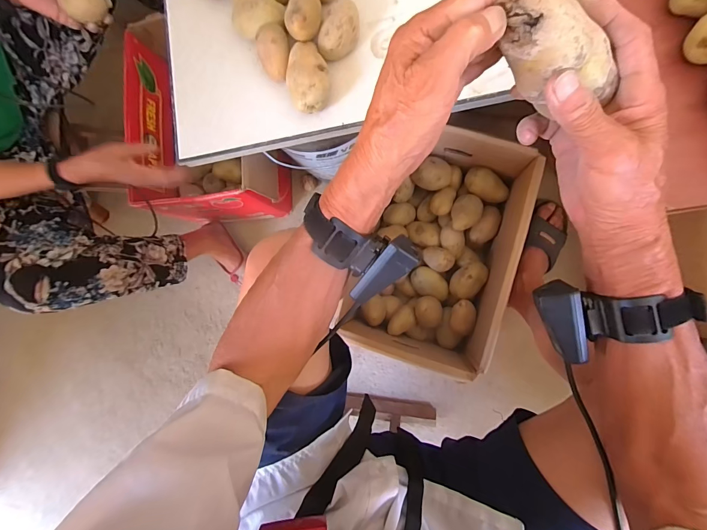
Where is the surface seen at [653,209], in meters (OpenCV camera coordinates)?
(0.213, -0.039, 0.246)

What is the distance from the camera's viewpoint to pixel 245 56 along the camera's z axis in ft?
1.72

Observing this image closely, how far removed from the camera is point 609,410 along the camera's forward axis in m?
0.30

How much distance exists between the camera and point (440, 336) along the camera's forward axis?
0.75 meters

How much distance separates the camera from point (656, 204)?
0.25 metres

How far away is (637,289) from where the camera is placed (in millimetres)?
262

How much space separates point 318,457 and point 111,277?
1.586 ft

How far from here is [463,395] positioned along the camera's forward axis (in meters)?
0.81

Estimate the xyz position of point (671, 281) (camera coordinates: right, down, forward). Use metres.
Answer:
(0.233, 0.012, 0.255)

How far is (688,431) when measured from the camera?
0.26m

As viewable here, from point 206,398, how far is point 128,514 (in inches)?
3.32

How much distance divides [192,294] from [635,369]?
96.5 cm

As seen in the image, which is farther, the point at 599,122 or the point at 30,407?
the point at 30,407

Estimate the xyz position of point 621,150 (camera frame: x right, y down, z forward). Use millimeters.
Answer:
(178, -76, 230)

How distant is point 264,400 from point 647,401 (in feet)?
1.04

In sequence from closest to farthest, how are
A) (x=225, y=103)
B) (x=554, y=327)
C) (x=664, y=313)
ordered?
(x=664, y=313) < (x=554, y=327) < (x=225, y=103)

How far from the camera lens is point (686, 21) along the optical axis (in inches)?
15.53

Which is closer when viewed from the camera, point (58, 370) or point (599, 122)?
point (599, 122)

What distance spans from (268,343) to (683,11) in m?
0.58

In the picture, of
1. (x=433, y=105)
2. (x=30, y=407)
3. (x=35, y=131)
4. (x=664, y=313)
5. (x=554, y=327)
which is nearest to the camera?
(x=433, y=105)

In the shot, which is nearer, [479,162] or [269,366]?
[269,366]

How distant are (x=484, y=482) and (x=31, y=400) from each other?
1271 mm

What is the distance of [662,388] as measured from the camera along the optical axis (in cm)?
26.4
